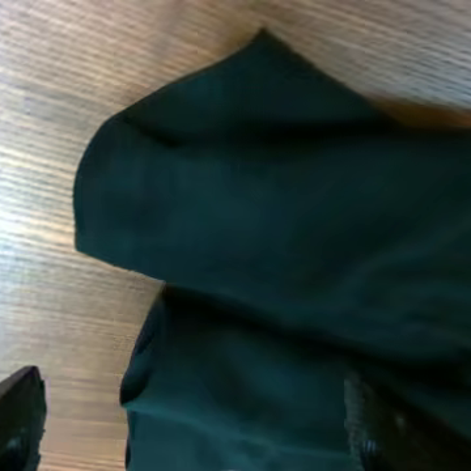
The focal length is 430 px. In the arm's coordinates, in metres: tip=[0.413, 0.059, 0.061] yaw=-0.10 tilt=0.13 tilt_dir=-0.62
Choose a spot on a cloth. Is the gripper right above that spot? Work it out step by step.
Cloth: at (378, 249)
Spot straight below the gripper: (176, 241)
Error right in the picture ≈ 0.076 m
Error up in the picture ≈ -0.006 m
Picture right, in the arm's axes = (cos(yaw), sin(yaw)) = (cos(-0.10), sin(-0.10)) = (0.995, -0.100)
Picture up, in the arm's axes = (-sin(yaw), cos(yaw)) = (0.100, 0.995)
Move = error right × picture right + error up × picture up = 0.076 × (0.995, -0.100) + (-0.006) × (0.100, 0.995) = (0.075, -0.014) m
Goal = tip + move = (0.413, 0.059) + (0.075, -0.014) = (0.488, 0.045) m
Distance to move = √(0.075² + (-0.014)²) = 0.076 m
Lined up (within 0.02 m)? 0.076 ≥ 0.02, so no
